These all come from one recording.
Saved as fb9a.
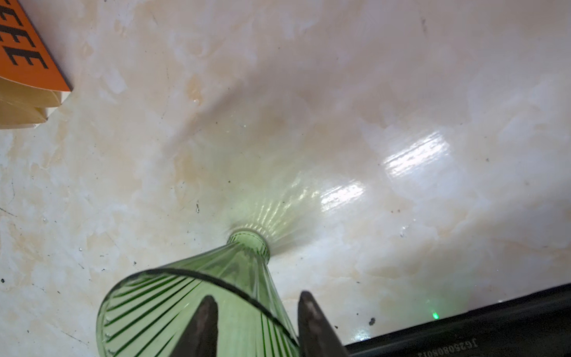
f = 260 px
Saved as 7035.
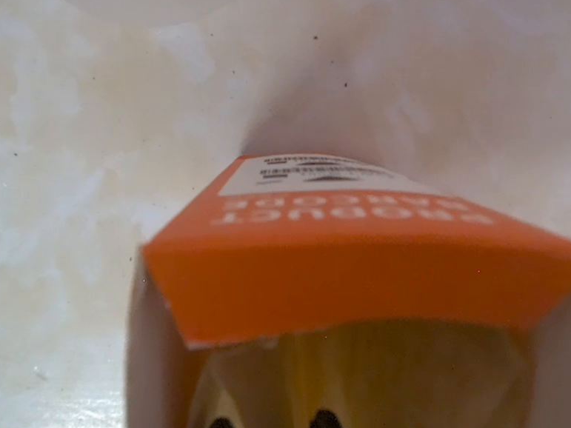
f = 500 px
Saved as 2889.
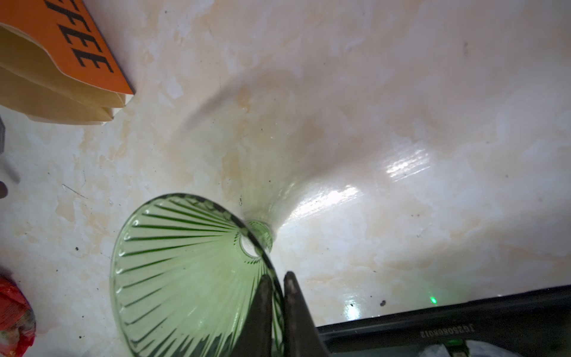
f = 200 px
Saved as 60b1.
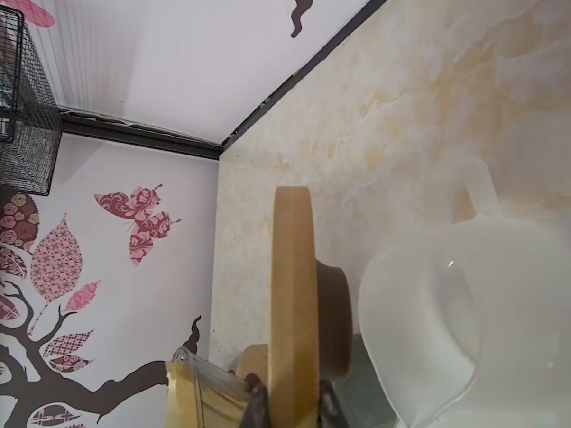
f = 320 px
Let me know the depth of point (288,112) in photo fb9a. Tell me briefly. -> Approximately 15 cm.
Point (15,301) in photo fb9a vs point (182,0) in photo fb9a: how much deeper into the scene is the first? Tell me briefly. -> Around 12 cm deeper.
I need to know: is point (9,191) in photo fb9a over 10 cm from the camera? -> Yep.
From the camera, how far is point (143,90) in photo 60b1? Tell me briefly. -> Roughly 62 cm from the viewpoint.
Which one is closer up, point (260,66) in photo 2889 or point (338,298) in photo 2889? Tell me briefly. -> That would be point (260,66) in photo 2889.
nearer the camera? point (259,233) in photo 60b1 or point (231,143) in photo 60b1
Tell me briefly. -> Point (259,233) in photo 60b1 is closer to the camera.
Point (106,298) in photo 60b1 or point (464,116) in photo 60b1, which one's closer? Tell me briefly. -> Point (464,116) in photo 60b1, it seems.
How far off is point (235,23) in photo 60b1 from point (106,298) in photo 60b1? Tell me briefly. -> Roughly 61 cm.
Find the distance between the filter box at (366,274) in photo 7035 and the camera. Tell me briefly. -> Its depth is about 6 cm.
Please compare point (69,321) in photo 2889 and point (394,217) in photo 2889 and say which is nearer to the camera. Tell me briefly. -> Point (394,217) in photo 2889, it seems.
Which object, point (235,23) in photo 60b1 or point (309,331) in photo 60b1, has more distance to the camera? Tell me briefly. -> My answer is point (235,23) in photo 60b1.
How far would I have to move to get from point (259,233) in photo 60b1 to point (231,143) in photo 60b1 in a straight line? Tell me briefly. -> About 30 cm, straight-line.
